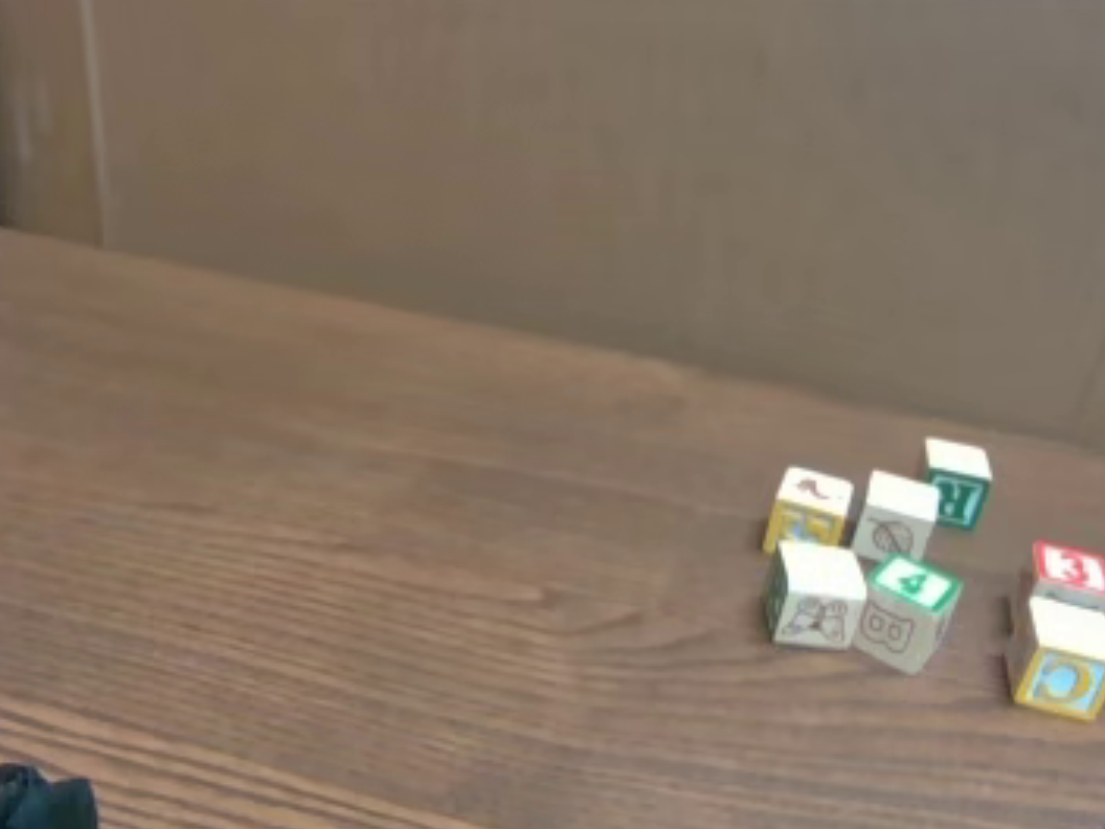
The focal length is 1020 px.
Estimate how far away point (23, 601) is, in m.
0.367
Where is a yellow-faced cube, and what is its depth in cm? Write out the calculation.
Location: (1062, 657)
Edge pixels: (1050, 710), (1073, 609)
Span in pixels = √((1073 - 1050)² + (710 - 609)²) = 104 px
Real span ≈ 3.9 cm
Distance = focal length · real span / span in pixels = 1020 · 3.9 / 104 = 38.2 cm
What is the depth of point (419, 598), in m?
0.396
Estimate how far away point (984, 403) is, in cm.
61.3
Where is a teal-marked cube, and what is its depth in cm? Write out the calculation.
Location: (955, 463)
Edge pixels: (957, 444), (957, 525)
Span in pixels = 525 - 444 = 81 px
Real span ≈ 3.9 cm
Distance = focal length · real span / span in pixels = 1020 · 3.9 / 81 = 49.1 cm
